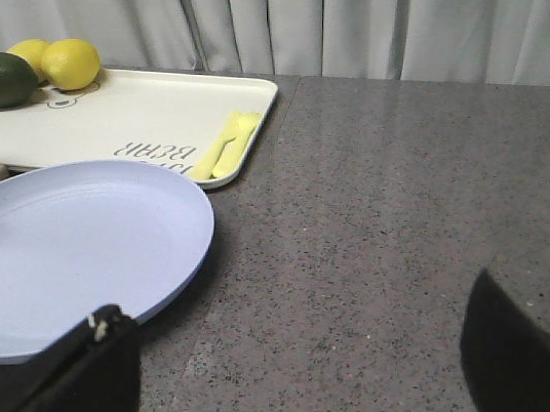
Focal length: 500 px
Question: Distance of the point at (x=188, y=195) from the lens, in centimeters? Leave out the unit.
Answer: 44.1

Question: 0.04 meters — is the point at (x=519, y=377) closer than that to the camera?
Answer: Nope

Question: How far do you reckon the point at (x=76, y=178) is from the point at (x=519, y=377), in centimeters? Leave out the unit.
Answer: 45.0

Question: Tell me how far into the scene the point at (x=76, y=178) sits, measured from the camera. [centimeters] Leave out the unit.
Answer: 47.4

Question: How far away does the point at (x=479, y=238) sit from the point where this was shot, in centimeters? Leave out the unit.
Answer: 42.1

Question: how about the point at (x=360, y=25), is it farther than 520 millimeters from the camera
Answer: Yep

